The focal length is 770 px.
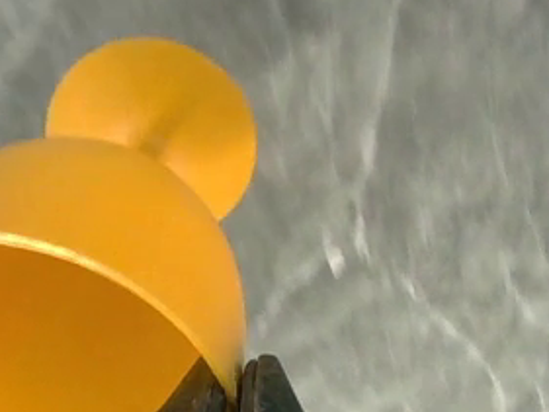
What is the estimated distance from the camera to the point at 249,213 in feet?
1.234

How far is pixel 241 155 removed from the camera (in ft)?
0.878

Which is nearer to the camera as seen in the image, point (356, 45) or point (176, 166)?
point (176, 166)

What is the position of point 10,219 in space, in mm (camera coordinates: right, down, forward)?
(-42, 2, 121)

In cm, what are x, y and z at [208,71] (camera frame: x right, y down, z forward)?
(-2.2, -4.5, 26.2)

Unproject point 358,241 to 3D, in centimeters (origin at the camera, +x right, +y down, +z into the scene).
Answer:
(4.0, 1.7, 36.9)

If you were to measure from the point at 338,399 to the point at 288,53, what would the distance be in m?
0.170

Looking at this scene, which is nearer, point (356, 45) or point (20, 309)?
point (20, 309)

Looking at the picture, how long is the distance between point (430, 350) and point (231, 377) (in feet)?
0.856

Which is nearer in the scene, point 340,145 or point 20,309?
point 20,309

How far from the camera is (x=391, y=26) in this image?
0.357 metres

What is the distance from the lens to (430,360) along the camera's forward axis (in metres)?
0.370

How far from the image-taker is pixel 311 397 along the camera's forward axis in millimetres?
381

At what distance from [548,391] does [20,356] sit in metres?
0.270

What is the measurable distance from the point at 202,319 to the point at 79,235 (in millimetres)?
25

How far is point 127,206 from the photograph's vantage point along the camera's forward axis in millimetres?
140

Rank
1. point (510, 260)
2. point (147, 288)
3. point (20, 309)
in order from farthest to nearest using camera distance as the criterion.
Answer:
point (510, 260)
point (20, 309)
point (147, 288)

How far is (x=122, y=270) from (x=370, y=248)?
0.260 meters

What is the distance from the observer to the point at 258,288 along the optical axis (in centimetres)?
37.9

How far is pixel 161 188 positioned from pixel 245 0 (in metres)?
0.230

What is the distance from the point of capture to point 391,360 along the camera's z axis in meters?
0.373

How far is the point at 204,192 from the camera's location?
270mm

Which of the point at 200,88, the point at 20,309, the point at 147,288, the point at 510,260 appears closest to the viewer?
the point at 147,288
